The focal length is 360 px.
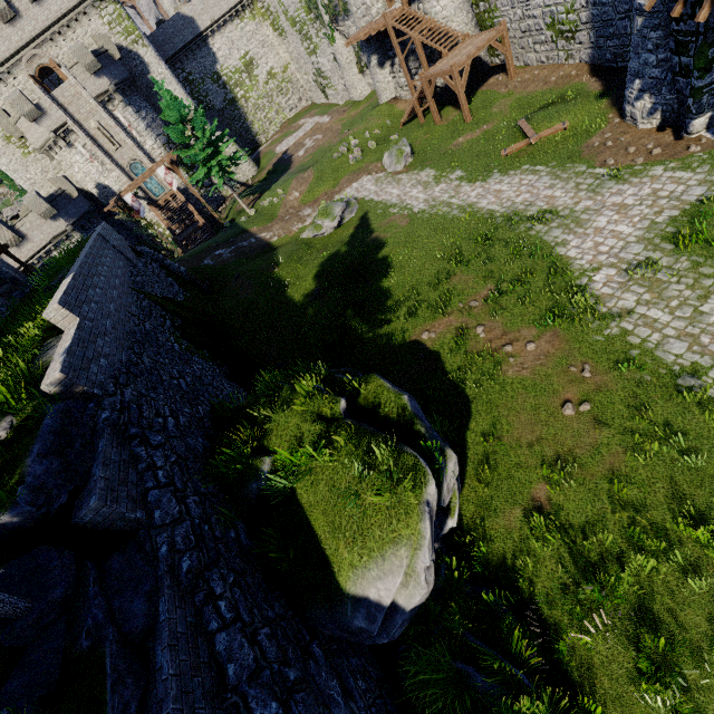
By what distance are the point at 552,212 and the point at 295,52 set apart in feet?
164

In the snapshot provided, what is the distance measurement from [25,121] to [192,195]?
48.2 feet

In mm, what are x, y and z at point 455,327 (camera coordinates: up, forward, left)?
(1052, 12703, -3513)

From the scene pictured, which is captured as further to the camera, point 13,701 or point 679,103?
point 679,103

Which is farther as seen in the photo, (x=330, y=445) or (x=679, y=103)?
(x=679, y=103)

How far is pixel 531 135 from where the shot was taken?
56.0 feet

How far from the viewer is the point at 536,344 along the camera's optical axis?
10.6 metres

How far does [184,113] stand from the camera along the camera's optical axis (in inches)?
1118

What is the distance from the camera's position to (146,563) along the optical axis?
5875 mm

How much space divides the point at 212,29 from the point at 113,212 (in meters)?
26.4

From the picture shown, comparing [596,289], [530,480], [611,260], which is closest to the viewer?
[530,480]

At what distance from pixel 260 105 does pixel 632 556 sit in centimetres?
6091

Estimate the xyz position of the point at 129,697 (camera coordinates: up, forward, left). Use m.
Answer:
(-4.05, 4.24, 2.70)

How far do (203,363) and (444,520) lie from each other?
10418mm

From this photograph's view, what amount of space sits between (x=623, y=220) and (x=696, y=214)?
71.0 inches

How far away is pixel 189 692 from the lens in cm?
472

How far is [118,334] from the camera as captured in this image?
10914mm

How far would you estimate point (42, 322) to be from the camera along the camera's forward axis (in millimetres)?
10398

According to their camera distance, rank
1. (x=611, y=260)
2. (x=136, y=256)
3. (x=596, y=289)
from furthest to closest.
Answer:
(x=136, y=256)
(x=611, y=260)
(x=596, y=289)

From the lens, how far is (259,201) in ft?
113

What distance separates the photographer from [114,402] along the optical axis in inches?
314

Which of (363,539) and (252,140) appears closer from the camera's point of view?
(363,539)

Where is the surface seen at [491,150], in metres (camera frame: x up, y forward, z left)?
(11.20, 19.33, -7.28)
